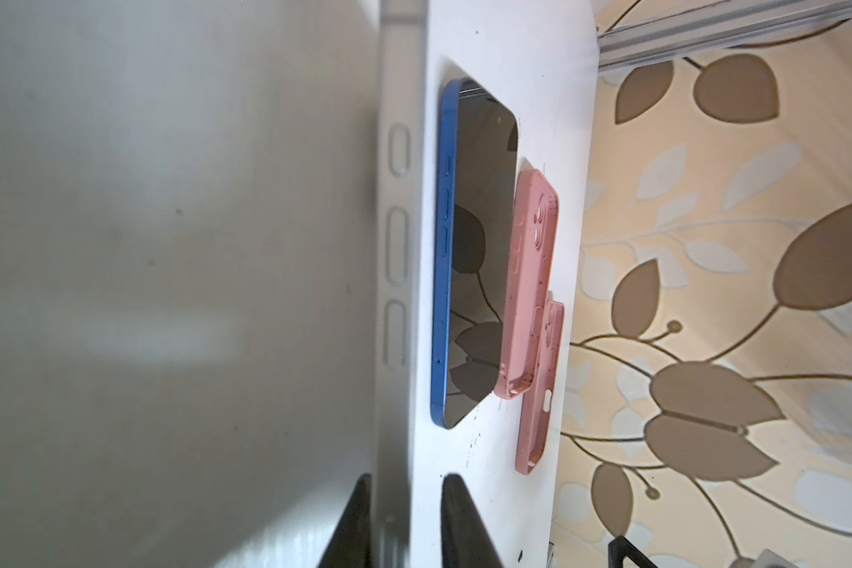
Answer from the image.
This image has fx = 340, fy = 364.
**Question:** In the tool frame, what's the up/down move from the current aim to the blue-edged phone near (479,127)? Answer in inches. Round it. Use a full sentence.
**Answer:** In the tool frame, the up-or-down offset from the tool line to the blue-edged phone is 3 inches up.

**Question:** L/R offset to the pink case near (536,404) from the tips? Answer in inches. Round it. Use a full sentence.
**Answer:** Seen from the wrist camera, the pink case near (536,404) is offset from the fingertips by 5 inches right.

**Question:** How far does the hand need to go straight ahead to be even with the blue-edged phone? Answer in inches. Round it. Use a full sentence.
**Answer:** The along-axis distance from the fingertips to the blue-edged phone works out to 4 inches.

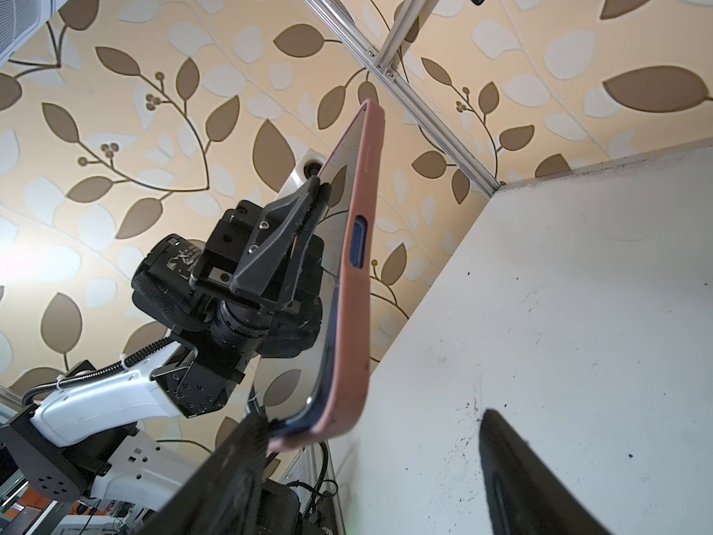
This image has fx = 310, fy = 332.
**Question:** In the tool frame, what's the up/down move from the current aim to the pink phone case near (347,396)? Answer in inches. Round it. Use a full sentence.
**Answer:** In the tool frame, the up-or-down offset from the tool line to the pink phone case is 1 inch up.

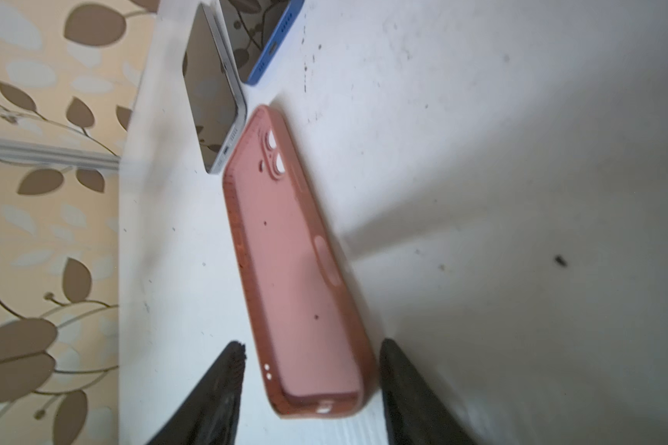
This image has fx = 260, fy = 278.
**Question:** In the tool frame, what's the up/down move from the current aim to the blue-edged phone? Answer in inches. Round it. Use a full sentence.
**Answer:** In the tool frame, the up-or-down offset from the tool line to the blue-edged phone is 5 inches up.

